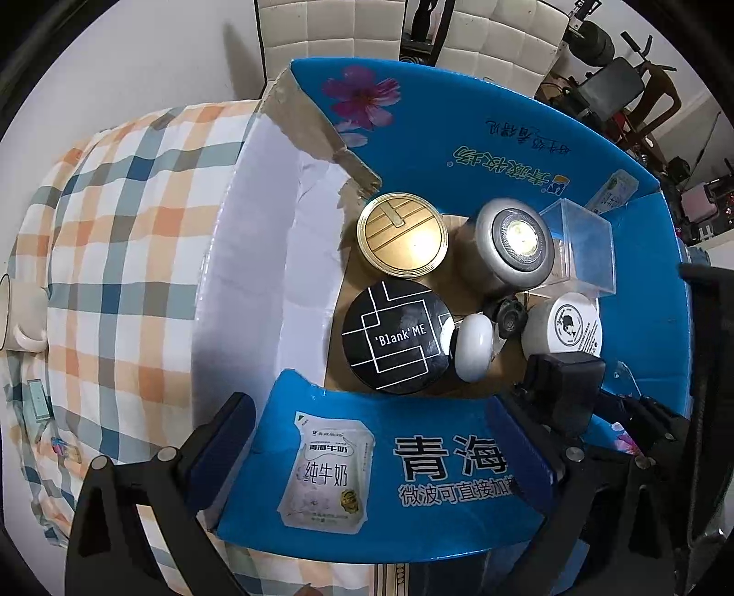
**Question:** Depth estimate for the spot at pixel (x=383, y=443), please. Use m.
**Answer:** 0.151 m

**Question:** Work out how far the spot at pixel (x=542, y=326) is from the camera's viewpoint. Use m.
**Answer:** 0.181 m

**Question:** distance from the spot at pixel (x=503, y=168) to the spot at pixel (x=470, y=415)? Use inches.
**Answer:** 7.2 in

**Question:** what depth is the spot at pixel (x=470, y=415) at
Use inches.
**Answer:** 7.0 in

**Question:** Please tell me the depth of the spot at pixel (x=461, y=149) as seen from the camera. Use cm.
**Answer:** 16.6 cm

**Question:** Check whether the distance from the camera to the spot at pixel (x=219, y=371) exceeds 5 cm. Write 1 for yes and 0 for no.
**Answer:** 1

